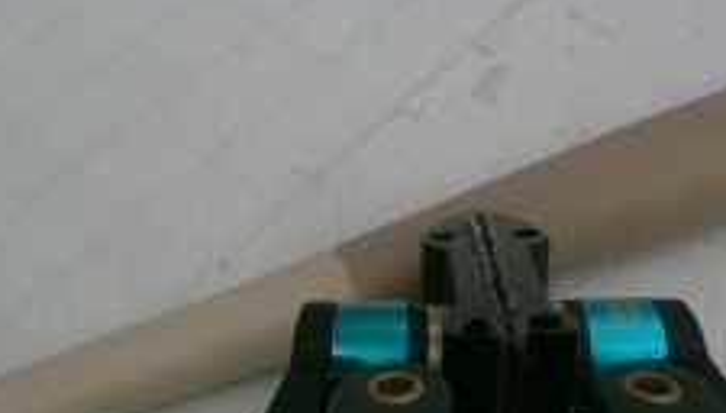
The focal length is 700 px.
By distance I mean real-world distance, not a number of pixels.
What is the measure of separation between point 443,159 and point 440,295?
5.0cm

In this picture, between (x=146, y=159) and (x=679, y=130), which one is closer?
(x=679, y=130)

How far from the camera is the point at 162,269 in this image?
0.414 ft

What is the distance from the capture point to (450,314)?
73 millimetres

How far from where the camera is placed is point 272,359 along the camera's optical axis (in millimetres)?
99

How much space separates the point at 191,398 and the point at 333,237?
0.04 meters

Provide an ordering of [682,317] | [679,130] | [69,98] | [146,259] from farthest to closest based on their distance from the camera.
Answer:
[69,98] → [146,259] → [679,130] → [682,317]

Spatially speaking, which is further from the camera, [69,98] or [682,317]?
[69,98]

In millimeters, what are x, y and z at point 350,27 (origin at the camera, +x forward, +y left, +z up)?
(158, 2, 39)

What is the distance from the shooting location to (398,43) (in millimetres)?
154

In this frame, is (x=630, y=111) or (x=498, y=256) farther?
(x=630, y=111)

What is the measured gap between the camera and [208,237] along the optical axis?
0.13 metres

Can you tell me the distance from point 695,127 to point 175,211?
0.09 meters

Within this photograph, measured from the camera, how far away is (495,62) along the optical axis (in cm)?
14.8

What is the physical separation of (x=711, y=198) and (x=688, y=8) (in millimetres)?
72

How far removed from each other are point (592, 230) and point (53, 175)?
0.337ft

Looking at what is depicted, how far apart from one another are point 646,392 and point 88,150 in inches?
4.62

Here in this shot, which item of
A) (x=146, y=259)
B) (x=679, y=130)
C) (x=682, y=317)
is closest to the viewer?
(x=682, y=317)

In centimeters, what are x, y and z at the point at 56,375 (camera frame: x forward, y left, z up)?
(11.0, 4.7, -2.6)

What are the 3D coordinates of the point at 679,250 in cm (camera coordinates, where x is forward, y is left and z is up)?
(11.8, -5.5, -0.8)

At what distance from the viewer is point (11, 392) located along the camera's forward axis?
0.359ft

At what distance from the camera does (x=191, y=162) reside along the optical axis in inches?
5.49

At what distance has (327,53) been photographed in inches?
6.07
